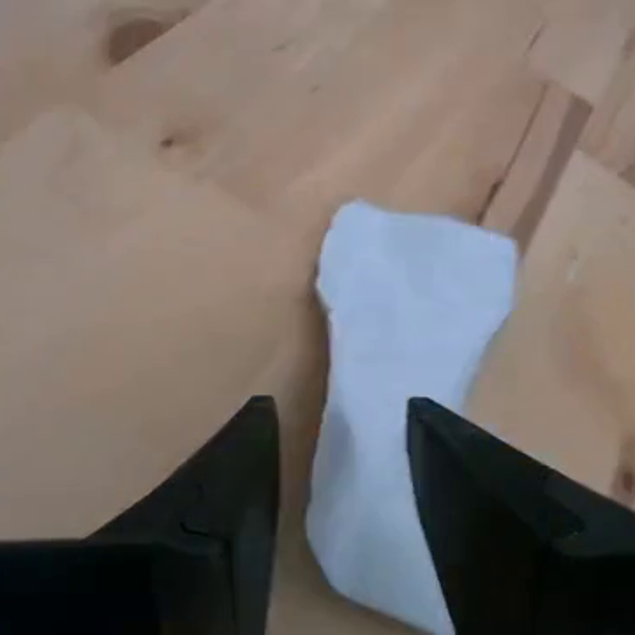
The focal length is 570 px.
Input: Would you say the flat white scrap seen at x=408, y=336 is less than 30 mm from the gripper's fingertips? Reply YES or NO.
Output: NO
